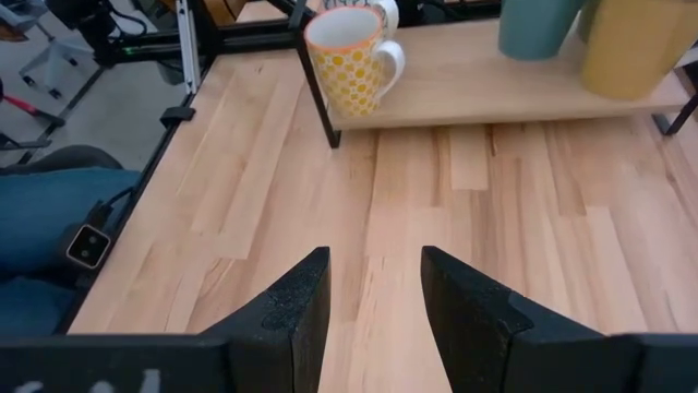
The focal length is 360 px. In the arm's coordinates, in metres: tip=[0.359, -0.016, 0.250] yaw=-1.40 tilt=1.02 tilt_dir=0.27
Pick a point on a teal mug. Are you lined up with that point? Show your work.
Teal mug: at (537, 21)
Where the gripper would land if lowered straight down: below the image
Offset right in the image: about 0.190 m
Offset up in the image: about 0.363 m
Image right, in the arm's axes = (cos(yaw), sin(yaw)) = (cos(-1.40), sin(-1.40)) = (0.170, -0.985)
Image up, in the arm's axes = (-sin(yaw), cos(yaw)) = (0.985, 0.170)
Move = offset right * image right + offset up * image up = 0.190 * (0.170, -0.985) + 0.363 * (0.985, 0.170) = (0.390, -0.125) m
Goal = tip + move = (0.359, -0.016) + (0.390, -0.125) = (0.749, -0.141) m
Length of the move = sqrt(0.390^2 + (-0.125)^2) = 0.410 m
Lined up (within 0.02 m)? 0.410 >= 0.02, so no
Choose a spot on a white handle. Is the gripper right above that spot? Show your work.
White handle: at (388, 49)
Where the gripper would land if lowered straight down: below the image
Offset right in the image: about 0.015 m
Offset up in the image: about 0.292 m
Image right, in the arm's axes = (cos(yaw), sin(yaw)) = (cos(-1.40), sin(-1.40)) = (0.170, -0.985)
Image up, in the arm's axes = (-sin(yaw), cos(yaw)) = (0.985, 0.170)
Move = offset right * image right + offset up * image up = 0.015 * (0.170, -0.985) + 0.292 * (0.985, 0.170) = (0.290, 0.035) m
Goal = tip + move = (0.359, -0.016) + (0.290, 0.035) = (0.649, 0.019) m
Length of the move = sqrt(0.290^2 + 0.035^2) = 0.292 m
Lined up (within 0.02 m)? 0.292 >= 0.02, so no
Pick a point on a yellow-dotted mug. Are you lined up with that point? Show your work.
Yellow-dotted mug: at (350, 48)
Where the gripper would land if lowered straight down: below the image
Offset right in the image: about -0.023 m
Offset up in the image: about 0.284 m
Image right, in the arm's axes = (cos(yaw), sin(yaw)) = (cos(-1.40), sin(-1.40)) = (0.170, -0.985)
Image up, in the arm's axes = (-sin(yaw), cos(yaw)) = (0.985, 0.170)
Move = offset right * image right + offset up * image up = -0.023 * (0.170, -0.985) + 0.284 * (0.985, 0.170) = (0.276, 0.071) m
Goal = tip + move = (0.359, -0.016) + (0.276, 0.071) = (0.635, 0.055) m
Length of the move = sqrt(0.276^2 + 0.071^2) = 0.285 m
Lined up (within 0.02 m)? 0.285 >= 0.02, so no
